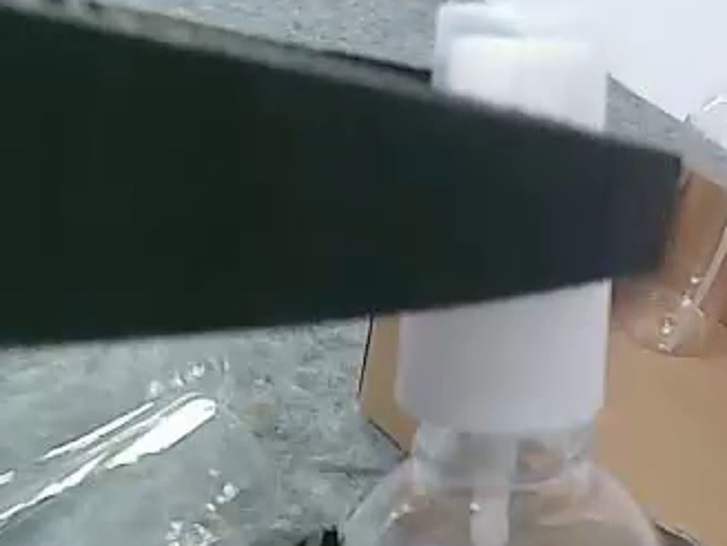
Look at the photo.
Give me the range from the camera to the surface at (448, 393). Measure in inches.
around 4.2 inches

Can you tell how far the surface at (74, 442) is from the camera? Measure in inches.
around 11.7 inches

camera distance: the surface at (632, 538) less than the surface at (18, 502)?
yes

